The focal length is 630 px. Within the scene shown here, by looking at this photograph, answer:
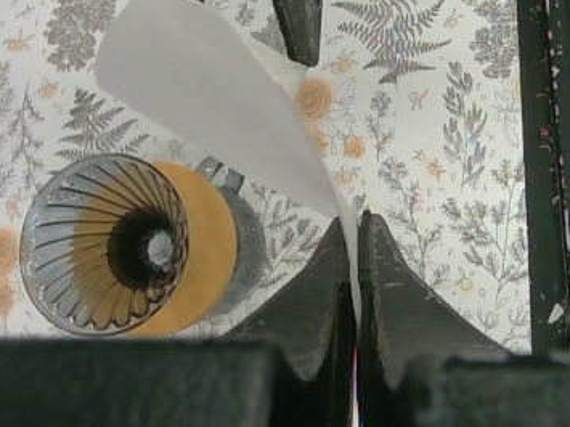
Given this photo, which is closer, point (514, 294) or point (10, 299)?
point (514, 294)

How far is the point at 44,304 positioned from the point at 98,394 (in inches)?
15.59

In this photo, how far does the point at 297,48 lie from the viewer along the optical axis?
14.7cm

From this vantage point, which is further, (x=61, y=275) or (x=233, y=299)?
(x=233, y=299)

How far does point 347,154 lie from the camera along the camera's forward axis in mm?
526

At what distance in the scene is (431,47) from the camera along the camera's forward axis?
515mm

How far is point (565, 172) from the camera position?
472mm

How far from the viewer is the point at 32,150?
23.99 inches

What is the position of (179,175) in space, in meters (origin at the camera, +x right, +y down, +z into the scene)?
(-0.069, -0.026, 0.428)

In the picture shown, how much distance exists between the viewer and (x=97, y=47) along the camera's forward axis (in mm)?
605

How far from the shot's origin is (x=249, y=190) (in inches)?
21.54

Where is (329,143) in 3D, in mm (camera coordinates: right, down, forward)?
(39, -59, 531)

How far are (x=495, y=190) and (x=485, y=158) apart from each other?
27mm

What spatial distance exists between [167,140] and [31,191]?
137 mm

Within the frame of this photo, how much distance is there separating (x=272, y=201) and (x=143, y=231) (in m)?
0.118

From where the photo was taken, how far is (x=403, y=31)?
0.523 meters

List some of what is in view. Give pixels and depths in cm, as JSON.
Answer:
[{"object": "dripper", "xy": [132, 246], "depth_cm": 46.5}, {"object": "floral table", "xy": [437, 5], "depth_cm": 51.7}]

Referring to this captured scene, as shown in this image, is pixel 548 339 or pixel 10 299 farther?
pixel 10 299
